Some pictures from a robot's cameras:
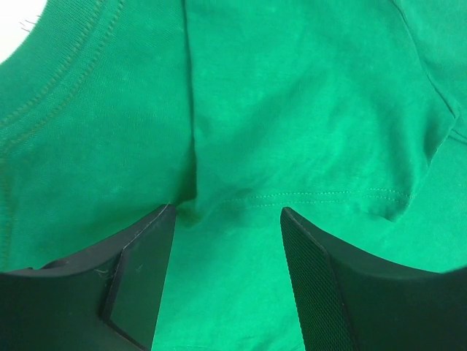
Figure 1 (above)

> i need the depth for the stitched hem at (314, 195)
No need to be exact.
Approximately 7 inches.
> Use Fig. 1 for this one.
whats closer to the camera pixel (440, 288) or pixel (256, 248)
Pixel (440, 288) is closest.
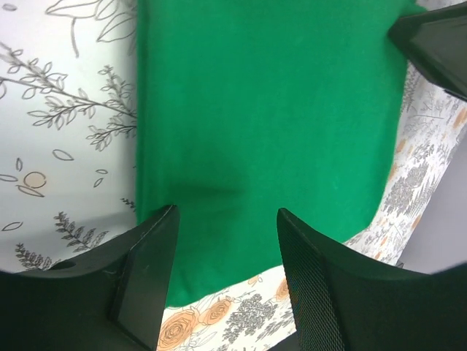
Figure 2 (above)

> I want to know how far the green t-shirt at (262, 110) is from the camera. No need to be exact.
Its depth is about 6 inches.
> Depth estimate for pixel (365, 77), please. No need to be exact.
9 inches, roughly.
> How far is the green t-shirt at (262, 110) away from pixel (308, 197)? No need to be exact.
3 inches or so.
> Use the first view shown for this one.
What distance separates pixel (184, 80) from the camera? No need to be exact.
6 inches.
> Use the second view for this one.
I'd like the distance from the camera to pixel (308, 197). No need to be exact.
It's about 9 inches away.
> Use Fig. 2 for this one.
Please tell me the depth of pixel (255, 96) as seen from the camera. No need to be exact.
Close to 6 inches.
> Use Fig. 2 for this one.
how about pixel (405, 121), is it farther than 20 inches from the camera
No
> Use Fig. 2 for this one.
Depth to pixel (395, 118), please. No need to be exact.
It's roughly 10 inches from the lens.
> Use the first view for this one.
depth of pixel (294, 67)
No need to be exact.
The depth is 6 inches.
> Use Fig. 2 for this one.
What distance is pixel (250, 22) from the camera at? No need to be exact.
It's 5 inches away.
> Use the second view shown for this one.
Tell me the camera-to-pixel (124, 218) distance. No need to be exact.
About 6 inches.
